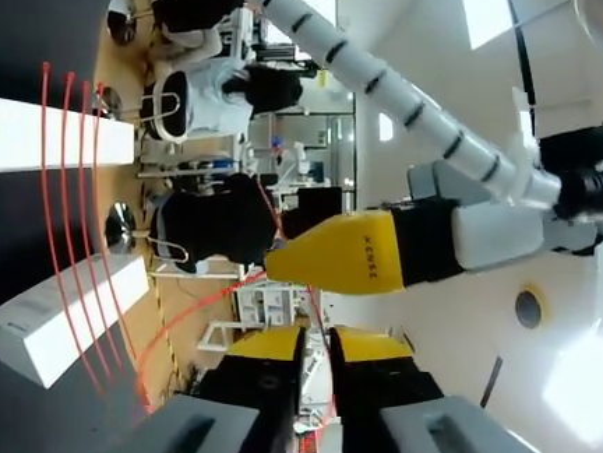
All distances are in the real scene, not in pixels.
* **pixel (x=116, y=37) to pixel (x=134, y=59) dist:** 11.5 inches
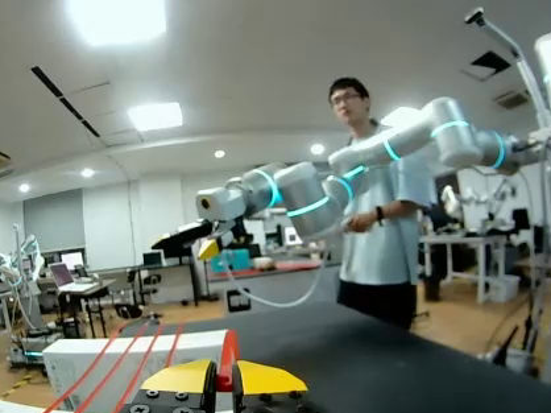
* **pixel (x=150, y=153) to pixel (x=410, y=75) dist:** 150.0 inches
